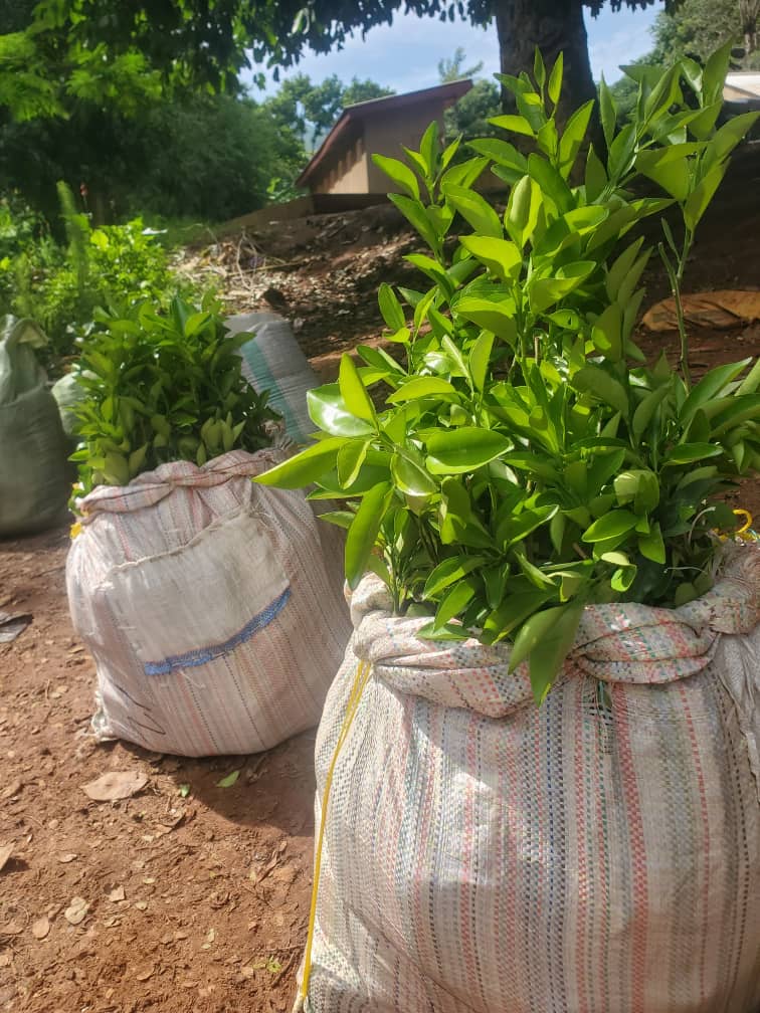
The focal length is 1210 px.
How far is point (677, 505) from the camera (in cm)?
125.1
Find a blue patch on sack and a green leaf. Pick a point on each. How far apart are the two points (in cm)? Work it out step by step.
Blue patch on sack: pixel (219, 647), depth ~ 184.2 cm
Green leaf: pixel (366, 531), depth ~ 117.7 cm
Offset in the image plane ~ 30.0 cm
Depth offset = 184.2 - 117.7 = 66.5 cm
Straight-line distance = sqrt(offset in the image plane**2 + depth offset**2) = sqrt(30.0**2 + 66.5**2) = 73.0 cm
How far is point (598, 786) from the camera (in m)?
1.247
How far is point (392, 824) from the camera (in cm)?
131.3
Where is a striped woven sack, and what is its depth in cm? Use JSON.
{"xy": [209, 608], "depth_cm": 182.2}
